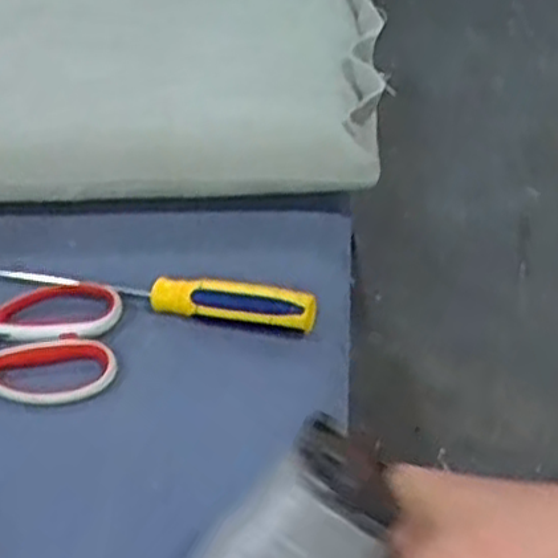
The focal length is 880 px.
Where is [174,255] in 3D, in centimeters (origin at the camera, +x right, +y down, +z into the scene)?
(-7.8, -1.8, 65.7)

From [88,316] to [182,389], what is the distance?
0.096 metres

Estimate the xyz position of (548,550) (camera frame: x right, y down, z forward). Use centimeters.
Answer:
(9.7, 9.8, 31.3)

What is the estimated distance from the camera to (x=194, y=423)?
532mm

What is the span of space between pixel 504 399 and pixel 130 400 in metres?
0.919

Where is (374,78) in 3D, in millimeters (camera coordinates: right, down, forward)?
(74, -155, 686)

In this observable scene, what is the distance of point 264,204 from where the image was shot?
667 millimetres

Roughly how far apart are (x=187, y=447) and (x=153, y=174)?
0.252 meters

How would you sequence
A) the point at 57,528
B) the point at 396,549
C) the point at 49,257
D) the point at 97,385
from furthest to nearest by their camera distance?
the point at 49,257
the point at 97,385
the point at 57,528
the point at 396,549

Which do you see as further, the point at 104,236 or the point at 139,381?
the point at 104,236

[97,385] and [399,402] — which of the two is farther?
[399,402]

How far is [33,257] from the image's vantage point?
2.157 ft

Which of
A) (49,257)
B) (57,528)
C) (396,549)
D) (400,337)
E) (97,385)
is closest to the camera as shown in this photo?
(396,549)

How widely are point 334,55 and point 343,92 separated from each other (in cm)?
3.5

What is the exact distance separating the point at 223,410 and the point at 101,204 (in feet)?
0.747

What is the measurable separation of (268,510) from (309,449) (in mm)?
27

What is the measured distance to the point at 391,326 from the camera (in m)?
1.354

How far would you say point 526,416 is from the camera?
1.350 m

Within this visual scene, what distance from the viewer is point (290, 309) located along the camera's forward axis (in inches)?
22.60

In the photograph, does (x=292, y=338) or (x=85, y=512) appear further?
(x=292, y=338)

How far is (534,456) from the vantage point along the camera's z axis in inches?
49.45

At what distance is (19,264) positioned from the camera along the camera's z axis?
25.68 inches

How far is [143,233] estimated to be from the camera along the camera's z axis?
66.4 centimetres
